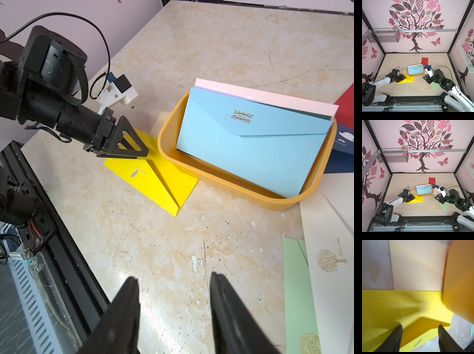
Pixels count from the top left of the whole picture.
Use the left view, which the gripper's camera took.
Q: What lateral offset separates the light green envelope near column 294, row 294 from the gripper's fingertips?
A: 15.1 centimeters right.
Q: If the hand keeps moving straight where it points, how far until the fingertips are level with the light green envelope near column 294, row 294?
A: 10.1 centimeters.
